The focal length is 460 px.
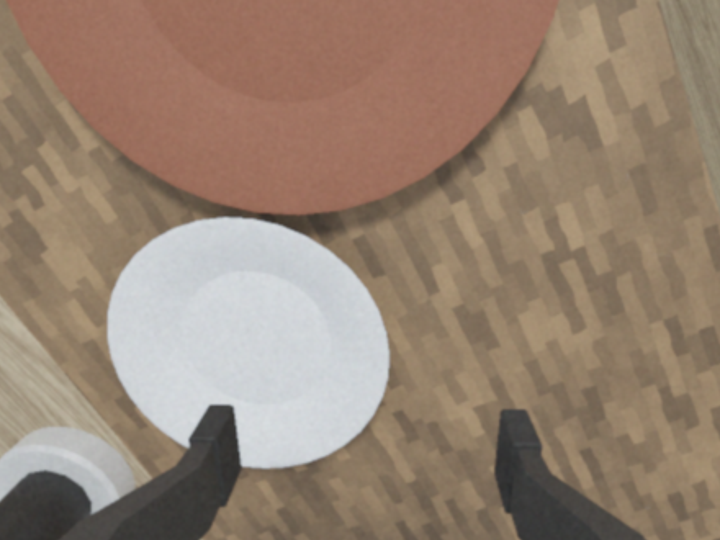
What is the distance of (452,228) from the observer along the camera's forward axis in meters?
0.252

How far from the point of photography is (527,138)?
232 millimetres

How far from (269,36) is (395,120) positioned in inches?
2.87

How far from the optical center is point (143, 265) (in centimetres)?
25.7

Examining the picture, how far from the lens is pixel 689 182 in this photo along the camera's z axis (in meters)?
0.231

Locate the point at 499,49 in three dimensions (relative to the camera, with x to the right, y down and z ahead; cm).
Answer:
(6.4, -10.0, 20.5)

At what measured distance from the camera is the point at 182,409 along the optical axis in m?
0.296

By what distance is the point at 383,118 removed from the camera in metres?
0.226

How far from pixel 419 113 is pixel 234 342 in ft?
0.569

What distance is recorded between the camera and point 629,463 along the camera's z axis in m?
0.296

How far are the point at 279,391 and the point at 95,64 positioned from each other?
0.674 feet

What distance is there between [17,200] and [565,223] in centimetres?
31.0

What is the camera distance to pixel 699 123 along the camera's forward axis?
2.217 feet

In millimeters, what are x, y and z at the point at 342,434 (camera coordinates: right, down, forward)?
(-10, 101, 285)

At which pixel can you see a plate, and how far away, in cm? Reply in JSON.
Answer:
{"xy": [249, 339], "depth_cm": 28.5}
